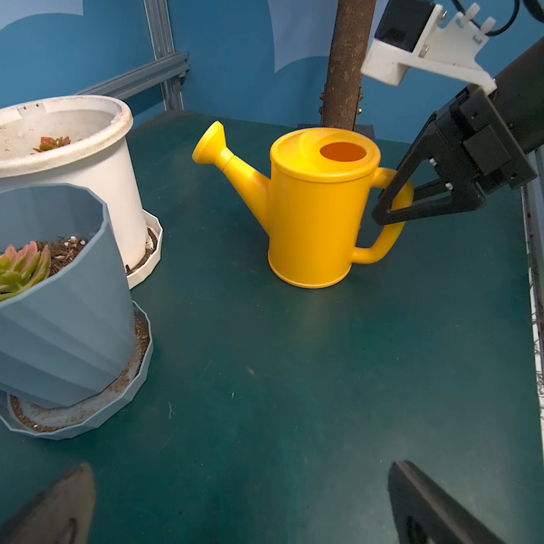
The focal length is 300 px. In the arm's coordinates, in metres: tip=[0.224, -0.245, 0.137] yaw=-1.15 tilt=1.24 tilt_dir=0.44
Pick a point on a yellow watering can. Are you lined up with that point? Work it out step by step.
Yellow watering can: at (311, 213)
Where the gripper would land, going straight down: (254, 537)
Offset right in the picture ≈ 0.060 m
Offset up in the picture ≈ 0.205 m
Picture right, in the arm's axes = (cos(yaw), sin(yaw)) = (cos(-1.15), sin(-1.15)) = (0.408, -0.913)
Picture up, in the arm's axes = (-sin(yaw), cos(yaw)) = (0.913, 0.408)
Move = offset right × picture right + offset up × picture up = 0.060 × (0.408, -0.913) + 0.205 × (0.913, 0.408) = (0.212, 0.029) m
New position = tip + move = (0.224, -0.245) + (0.212, 0.029) = (0.436, -0.216) m
Distance to move = √(0.212² + 0.029²) = 0.214 m
Lined up (within 0.02 m)? 0.214 ≥ 0.02, so no
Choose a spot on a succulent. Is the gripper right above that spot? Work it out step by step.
Succulent: at (9, 274)
Where the gripper would land, going straight down: (254, 537)
Offset right in the picture ≈ -0.149 m
Offset up in the picture ≈ 0.114 m
Picture right, in the arm's axes = (cos(yaw), sin(yaw)) = (cos(-1.15), sin(-1.15)) = (0.408, -0.913)
Picture up, in the arm's axes = (-sin(yaw), cos(yaw)) = (0.913, 0.408)
Move = offset right × picture right + offset up × picture up = -0.149 × (0.408, -0.913) + 0.114 × (0.913, 0.408) = (0.043, 0.183) m
New position = tip + move = (0.224, -0.245) + (0.043, 0.183) = (0.267, -0.062) m
Distance to move = √(0.043² + 0.183²) = 0.188 m
Lined up (within 0.02 m)? 0.188 ≥ 0.02, so no
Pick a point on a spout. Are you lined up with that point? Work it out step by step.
Spout: at (221, 154)
Where the gripper would land, going straight down: (254, 537)
Offset right in the picture ≈ -0.021 m
Offset up in the picture ≈ 0.272 m
Picture right, in the arm's axes = (cos(yaw), sin(yaw)) = (cos(-1.15), sin(-1.15)) = (0.408, -0.913)
Picture up, in the arm's axes = (-sin(yaw), cos(yaw)) = (0.913, 0.408)
Move = offset right × picture right + offset up × picture up = -0.021 × (0.408, -0.913) + 0.272 × (0.913, 0.408) = (0.240, 0.130) m
New position = tip + move = (0.224, -0.245) + (0.240, 0.130) = (0.464, -0.115) m
Distance to move = √(0.240² + 0.130²) = 0.273 m
Lined up (within 0.02 m)? 0.273 ≥ 0.02, so no
